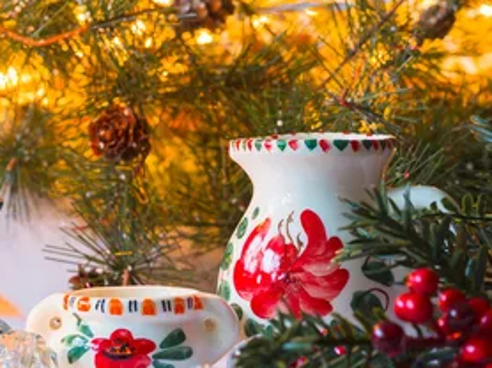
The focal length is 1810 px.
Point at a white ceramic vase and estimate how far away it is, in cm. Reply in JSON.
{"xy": [307, 227], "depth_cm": 70.5}
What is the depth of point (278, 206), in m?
0.712
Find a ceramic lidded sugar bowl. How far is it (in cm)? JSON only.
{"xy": [133, 333], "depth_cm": 67.9}
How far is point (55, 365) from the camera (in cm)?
68.8
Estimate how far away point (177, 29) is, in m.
0.950
